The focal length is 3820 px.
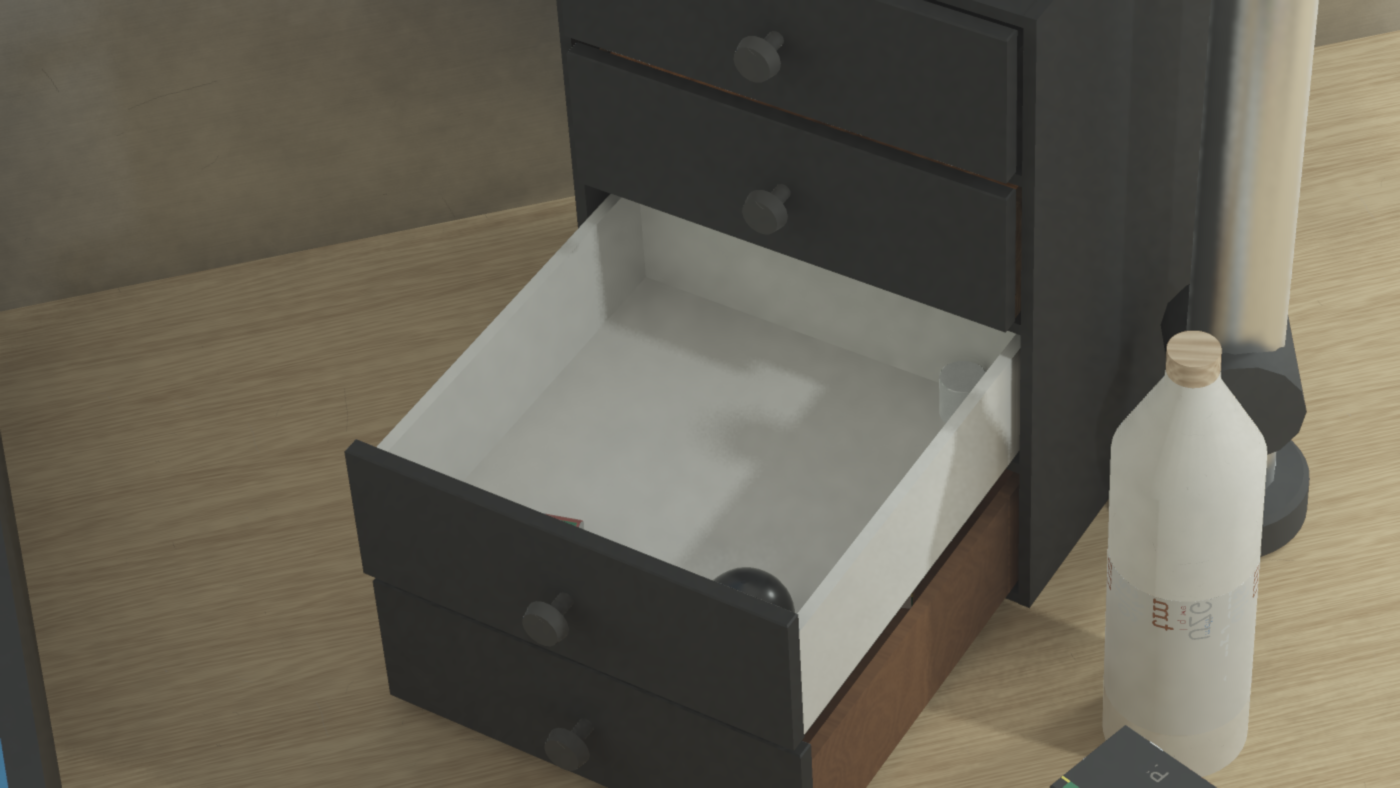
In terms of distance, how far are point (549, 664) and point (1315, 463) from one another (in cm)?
55.5

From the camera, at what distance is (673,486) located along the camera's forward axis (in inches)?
91.47

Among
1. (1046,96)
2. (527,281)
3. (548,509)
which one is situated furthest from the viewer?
(527,281)

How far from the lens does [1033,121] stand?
213.8cm

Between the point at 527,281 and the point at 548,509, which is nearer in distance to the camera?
the point at 548,509

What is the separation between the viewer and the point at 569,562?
7.102ft

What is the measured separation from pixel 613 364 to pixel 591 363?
14 millimetres

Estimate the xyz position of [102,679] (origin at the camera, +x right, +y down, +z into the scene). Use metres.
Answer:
(-0.376, 0.179, 2.401)

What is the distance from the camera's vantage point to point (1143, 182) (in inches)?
91.76

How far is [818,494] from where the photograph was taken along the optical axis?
2312mm

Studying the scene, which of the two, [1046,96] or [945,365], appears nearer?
[1046,96]

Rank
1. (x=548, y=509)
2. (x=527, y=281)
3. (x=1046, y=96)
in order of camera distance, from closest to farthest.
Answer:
(x=1046, y=96) → (x=548, y=509) → (x=527, y=281)

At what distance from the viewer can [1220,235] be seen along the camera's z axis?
7.455 feet

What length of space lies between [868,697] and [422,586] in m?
0.271

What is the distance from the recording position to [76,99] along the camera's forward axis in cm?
256.0

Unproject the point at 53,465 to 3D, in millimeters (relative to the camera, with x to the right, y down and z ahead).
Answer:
(-431, 48, 2547)

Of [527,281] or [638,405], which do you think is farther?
[527,281]

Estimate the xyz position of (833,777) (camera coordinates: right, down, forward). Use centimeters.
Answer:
(7.8, 22.5, 223.9)

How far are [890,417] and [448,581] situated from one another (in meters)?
0.305

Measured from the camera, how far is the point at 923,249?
223.4 cm

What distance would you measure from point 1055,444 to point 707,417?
0.215 m

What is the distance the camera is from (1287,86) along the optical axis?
86.31 inches

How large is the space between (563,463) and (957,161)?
335 mm
